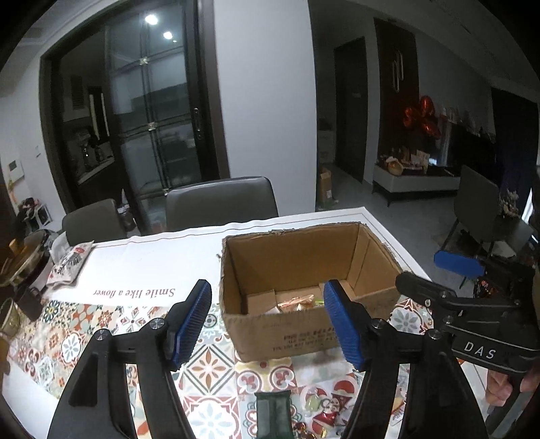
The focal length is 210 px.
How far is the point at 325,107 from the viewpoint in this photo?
2965 millimetres

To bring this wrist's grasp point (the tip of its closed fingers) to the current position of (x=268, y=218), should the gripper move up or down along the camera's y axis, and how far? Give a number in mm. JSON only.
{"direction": "up", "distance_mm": 71}

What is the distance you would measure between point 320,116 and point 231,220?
3251 millimetres

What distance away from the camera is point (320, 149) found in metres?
3.269

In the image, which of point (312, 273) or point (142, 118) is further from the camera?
point (142, 118)

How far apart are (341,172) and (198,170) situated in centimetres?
239.8

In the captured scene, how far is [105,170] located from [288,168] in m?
2.049

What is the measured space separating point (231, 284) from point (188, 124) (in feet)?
4.116

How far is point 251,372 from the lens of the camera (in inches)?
10.61

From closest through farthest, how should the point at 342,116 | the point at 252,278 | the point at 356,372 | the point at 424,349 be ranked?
the point at 424,349, the point at 356,372, the point at 252,278, the point at 342,116

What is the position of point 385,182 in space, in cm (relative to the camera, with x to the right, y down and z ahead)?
(133.4, -53.0, 203.8)

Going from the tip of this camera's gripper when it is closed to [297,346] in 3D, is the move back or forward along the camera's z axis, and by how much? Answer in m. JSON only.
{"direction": "forward", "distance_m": 0.129}

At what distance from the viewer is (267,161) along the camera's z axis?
51.06 inches

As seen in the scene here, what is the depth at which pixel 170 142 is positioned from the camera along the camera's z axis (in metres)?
1.215

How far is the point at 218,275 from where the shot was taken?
458 mm

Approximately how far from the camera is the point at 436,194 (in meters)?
2.179

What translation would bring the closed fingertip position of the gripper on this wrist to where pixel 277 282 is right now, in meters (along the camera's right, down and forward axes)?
(0.019, 0.063, 0.248)

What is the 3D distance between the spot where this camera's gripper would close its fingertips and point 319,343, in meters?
0.203

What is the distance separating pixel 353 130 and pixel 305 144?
6.086ft

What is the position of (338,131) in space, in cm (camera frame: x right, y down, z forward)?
(117.0, -161.8, 302.5)

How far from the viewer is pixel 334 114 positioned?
300.5 cm

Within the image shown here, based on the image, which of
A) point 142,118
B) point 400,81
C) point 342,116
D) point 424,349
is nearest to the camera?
point 424,349

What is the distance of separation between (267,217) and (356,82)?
8.860 ft

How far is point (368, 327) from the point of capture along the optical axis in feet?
0.262

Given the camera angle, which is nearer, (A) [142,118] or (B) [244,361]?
(B) [244,361]

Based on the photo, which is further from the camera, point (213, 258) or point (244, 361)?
point (213, 258)

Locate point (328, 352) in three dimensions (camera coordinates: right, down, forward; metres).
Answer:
(0.099, 0.201, 0.288)
